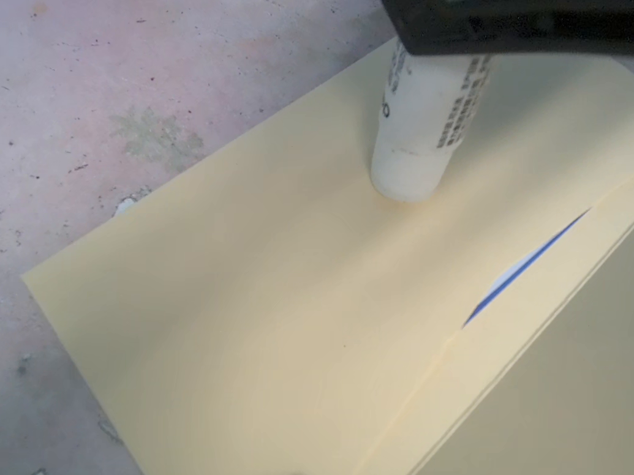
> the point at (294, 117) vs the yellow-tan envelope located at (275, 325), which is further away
point at (294, 117)
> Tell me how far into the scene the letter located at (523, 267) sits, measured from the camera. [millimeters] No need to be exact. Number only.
130
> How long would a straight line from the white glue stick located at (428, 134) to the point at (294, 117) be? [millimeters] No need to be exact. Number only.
59
